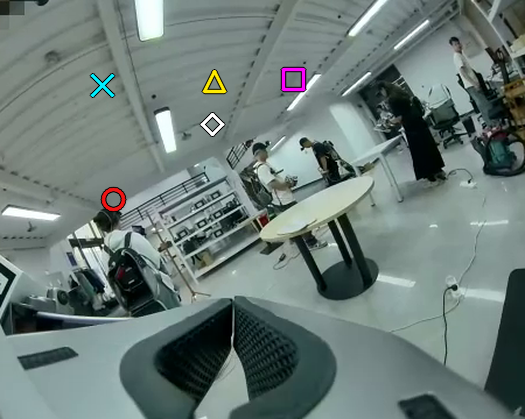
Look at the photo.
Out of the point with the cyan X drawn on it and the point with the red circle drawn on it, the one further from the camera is the point with the red circle drawn on it.
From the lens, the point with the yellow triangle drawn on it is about 2.36 metres away.
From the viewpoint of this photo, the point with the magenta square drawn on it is 3.66 metres away.
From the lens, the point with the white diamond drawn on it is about 3.70 metres away.
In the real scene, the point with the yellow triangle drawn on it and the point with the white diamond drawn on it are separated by 1.41 metres, point to point.
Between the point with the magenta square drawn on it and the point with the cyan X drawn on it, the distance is 3.90 metres.
